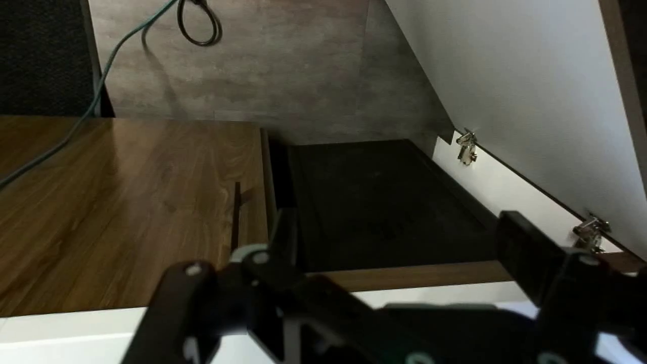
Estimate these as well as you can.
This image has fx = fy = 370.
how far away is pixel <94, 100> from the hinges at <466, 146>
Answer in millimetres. I'd say 1055 millimetres.
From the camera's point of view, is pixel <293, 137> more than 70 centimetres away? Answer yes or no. Yes
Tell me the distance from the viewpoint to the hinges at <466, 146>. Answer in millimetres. Around 1074 millimetres.
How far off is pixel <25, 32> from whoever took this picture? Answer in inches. I'd estimate 37.5 inches.
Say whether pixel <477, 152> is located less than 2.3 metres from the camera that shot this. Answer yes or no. Yes
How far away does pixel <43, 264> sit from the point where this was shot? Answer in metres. Depth: 0.510 metres.
